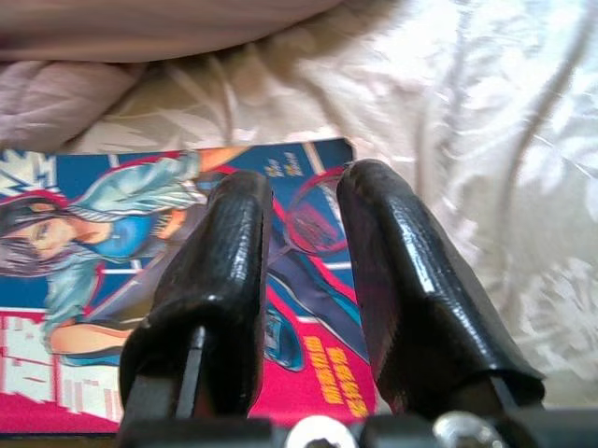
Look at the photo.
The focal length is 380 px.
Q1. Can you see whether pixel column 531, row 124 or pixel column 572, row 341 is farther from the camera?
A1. Pixel column 531, row 124

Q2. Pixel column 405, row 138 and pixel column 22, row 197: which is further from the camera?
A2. Pixel column 405, row 138

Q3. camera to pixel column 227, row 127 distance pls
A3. 25.4 cm

